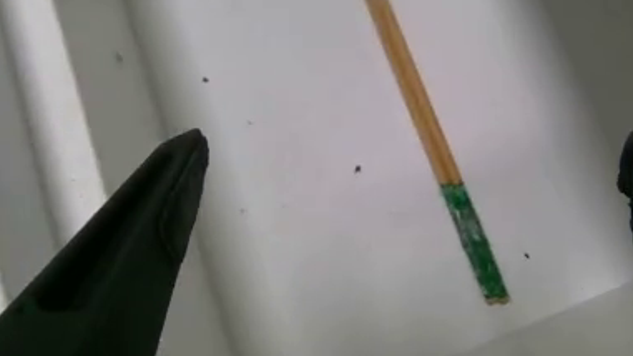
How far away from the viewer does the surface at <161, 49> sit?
Estimated at 34.0 cm.

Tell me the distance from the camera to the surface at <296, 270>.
Around 31.6 cm.

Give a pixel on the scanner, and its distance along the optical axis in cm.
I can't spot any scanner.

